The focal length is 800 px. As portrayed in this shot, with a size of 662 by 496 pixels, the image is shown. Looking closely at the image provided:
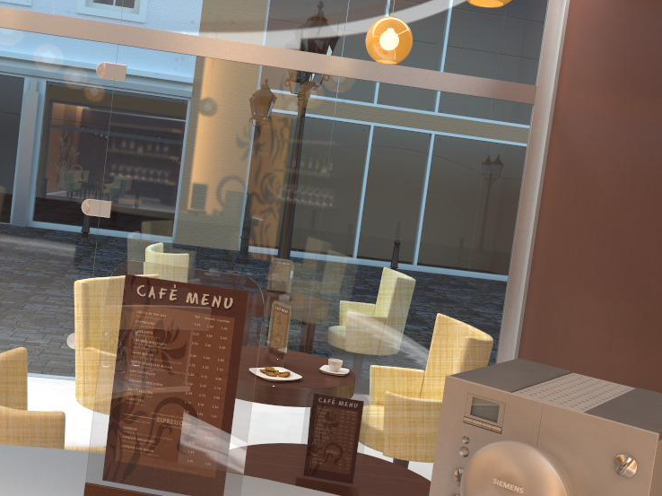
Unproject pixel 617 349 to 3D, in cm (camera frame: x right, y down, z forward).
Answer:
(172, 61, 488)

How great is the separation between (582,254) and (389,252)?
4.69 ft

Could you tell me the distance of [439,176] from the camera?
6161mm

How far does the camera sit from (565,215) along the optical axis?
227 inches

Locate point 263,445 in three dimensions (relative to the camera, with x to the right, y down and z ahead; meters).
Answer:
(-0.25, 0.74, 2.99)

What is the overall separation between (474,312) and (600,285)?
1310mm

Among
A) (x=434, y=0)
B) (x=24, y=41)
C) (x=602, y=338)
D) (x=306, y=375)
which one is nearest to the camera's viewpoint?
(x=306, y=375)

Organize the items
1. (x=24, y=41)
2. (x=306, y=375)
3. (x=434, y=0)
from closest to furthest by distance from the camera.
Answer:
(x=306, y=375) < (x=24, y=41) < (x=434, y=0)

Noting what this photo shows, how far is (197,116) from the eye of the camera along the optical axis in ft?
19.1

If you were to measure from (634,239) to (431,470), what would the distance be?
1874 millimetres

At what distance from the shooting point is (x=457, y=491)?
1.07 m

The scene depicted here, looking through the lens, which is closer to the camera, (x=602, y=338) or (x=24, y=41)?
(x=602, y=338)

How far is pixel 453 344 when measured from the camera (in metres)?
4.59

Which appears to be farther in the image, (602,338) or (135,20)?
(135,20)

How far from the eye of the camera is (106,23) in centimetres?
564

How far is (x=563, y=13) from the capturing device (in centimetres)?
611

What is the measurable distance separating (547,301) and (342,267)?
1.53 meters

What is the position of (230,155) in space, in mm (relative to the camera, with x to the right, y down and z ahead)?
(-746, -688, 5890)

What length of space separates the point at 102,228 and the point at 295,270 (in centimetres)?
147

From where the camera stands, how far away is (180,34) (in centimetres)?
574

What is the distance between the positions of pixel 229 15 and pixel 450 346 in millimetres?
2937

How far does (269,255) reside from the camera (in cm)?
600
